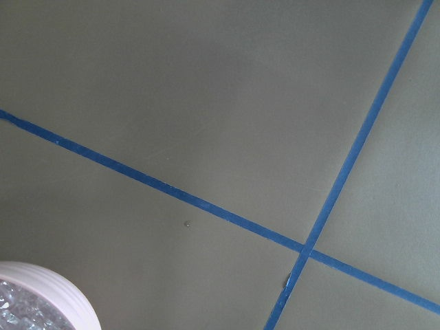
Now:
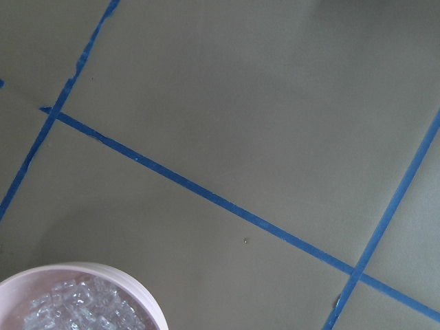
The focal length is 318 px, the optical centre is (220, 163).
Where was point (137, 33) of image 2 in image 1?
out of view
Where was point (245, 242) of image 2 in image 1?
[186, 225]
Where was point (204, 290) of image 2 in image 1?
[145, 280]
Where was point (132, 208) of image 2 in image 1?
[57, 197]
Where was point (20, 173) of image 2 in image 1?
out of view
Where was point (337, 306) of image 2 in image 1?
[287, 285]
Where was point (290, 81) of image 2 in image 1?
[224, 44]
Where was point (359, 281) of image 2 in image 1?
[310, 258]
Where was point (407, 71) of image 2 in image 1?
[354, 26]
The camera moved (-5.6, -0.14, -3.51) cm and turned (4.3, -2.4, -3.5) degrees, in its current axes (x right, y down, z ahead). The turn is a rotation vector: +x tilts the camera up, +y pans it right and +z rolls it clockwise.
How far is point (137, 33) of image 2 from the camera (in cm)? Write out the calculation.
Match in image 1: out of view, so can't triangulate
Depth by eye ≈ 37.7 cm
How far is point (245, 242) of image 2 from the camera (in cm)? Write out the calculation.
Match in image 1: (186, 225)
Lens distortion: small
Without the rotation = (186, 225) rotated by (-4.3, 2.4, 3.5) degrees = (194, 248)
Disparity in x = 194 − 245 = -51 px
Pixels from centre = 194 − 220 = -26 px
Depth = (focal length × move right − pixels from centre × move ahead) ÷ disparity = (318 × (-5.6) − (-26) × (-3.51)) ÷ (-51) = (-1780.8 − 91.26) ÷ (-51) = -1872.06 ÷ (-51) = 36.7 cm
